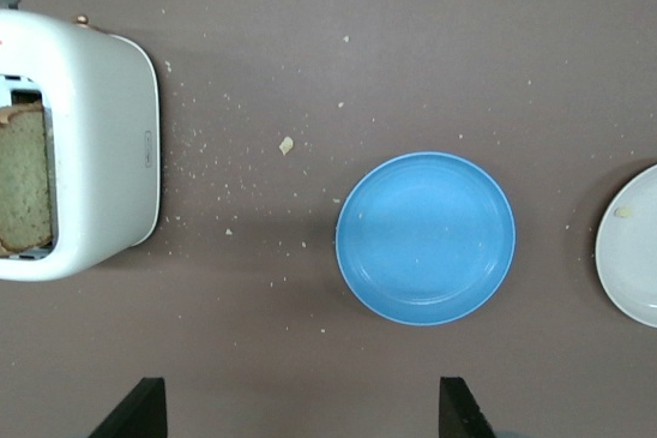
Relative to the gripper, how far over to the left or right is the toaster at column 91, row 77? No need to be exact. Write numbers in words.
left nineteen centimetres
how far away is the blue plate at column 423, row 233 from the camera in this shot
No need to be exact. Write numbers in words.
fifty-three centimetres
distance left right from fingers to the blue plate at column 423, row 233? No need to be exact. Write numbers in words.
right eleven centimetres
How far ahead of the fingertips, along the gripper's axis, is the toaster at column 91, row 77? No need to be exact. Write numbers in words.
twenty-three centimetres
